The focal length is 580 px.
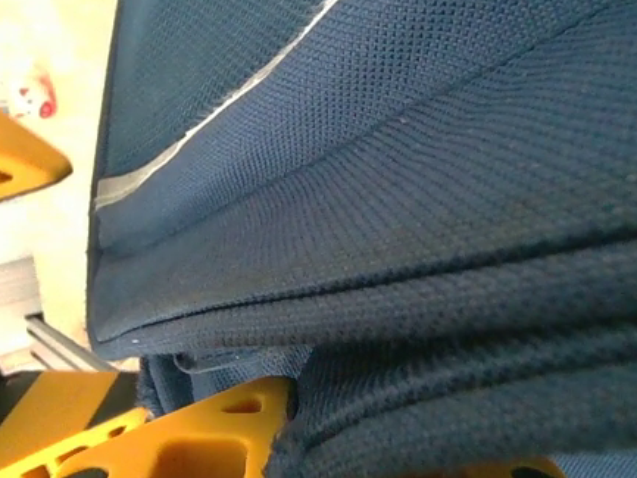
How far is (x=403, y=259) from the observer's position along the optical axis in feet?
0.218

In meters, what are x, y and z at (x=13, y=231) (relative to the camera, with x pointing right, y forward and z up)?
(-0.372, 0.695, 0.009)

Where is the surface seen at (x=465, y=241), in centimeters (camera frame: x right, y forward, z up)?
(1.6, 6.1, 0.0)

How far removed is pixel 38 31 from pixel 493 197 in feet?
1.801

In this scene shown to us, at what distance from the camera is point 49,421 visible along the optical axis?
0.184 m

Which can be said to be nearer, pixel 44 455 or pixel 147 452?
pixel 147 452

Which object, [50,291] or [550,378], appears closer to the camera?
[550,378]

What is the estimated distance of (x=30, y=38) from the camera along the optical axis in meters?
0.521

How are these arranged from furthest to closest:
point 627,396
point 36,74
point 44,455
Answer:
1. point 36,74
2. point 44,455
3. point 627,396

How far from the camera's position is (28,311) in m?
0.724

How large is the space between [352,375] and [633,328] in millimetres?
31

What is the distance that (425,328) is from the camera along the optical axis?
0.204 ft

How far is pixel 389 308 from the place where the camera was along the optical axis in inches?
2.58

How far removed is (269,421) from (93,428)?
4.79 inches

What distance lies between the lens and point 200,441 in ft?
0.241

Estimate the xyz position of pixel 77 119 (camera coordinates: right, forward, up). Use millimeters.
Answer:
(-207, 483, 102)

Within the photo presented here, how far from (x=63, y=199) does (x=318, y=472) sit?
21.56 inches

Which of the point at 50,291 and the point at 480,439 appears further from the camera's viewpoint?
the point at 50,291

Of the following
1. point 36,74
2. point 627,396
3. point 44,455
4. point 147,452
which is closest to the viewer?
point 627,396

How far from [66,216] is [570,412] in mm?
567

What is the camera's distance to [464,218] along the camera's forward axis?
0.064 m

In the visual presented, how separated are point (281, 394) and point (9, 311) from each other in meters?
0.733

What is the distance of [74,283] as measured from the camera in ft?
1.890
